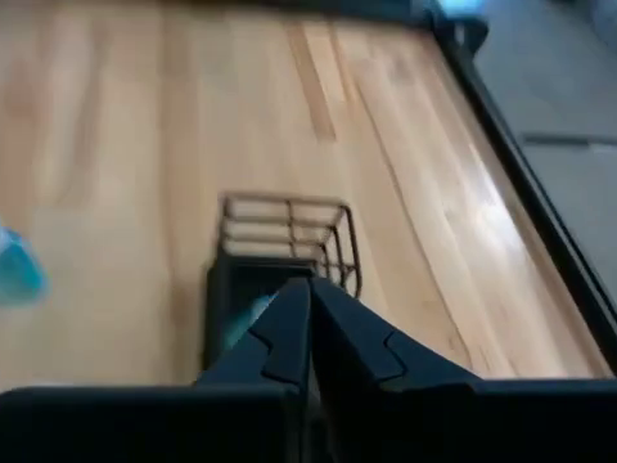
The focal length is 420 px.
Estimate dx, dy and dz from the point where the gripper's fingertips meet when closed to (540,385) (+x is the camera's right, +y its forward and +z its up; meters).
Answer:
(0.018, -0.071, 0.004)

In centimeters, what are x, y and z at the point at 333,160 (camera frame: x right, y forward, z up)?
(2.3, 40.7, 6.9)

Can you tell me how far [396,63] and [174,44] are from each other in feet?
0.86

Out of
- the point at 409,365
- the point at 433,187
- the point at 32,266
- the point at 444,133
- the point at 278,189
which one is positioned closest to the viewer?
the point at 409,365

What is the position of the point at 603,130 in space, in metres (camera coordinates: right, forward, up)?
(1.433, 2.141, 0.493)

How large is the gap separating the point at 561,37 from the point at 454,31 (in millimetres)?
2480

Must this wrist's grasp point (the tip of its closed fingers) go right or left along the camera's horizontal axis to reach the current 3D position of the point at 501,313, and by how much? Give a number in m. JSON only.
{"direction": "right", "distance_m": 0.161}

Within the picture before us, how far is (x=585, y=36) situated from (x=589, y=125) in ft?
2.77

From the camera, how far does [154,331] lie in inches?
10.96

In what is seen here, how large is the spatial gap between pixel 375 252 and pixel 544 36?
270.7 centimetres

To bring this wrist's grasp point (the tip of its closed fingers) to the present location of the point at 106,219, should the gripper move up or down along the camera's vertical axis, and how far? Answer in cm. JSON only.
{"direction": "up", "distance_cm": 2.7}

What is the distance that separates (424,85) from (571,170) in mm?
1728

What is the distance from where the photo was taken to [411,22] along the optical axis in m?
0.56

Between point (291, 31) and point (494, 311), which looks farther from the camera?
point (291, 31)

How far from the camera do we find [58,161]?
323mm

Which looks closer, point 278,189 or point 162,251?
point 162,251

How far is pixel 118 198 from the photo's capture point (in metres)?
0.32

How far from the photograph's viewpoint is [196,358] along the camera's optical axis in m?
0.28

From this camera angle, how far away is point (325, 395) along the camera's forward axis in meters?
0.09

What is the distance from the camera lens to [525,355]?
35.4cm

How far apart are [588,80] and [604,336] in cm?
249.3

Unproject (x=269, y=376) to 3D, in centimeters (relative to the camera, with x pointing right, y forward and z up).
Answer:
(-0.6, 6.0, -2.1)

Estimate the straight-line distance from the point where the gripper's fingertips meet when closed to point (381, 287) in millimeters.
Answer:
245

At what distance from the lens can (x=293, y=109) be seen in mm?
426

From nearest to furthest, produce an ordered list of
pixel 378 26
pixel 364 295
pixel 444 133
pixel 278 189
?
pixel 364 295, pixel 278 189, pixel 444 133, pixel 378 26

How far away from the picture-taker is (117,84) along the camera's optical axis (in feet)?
1.25

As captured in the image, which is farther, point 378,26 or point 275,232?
point 378,26
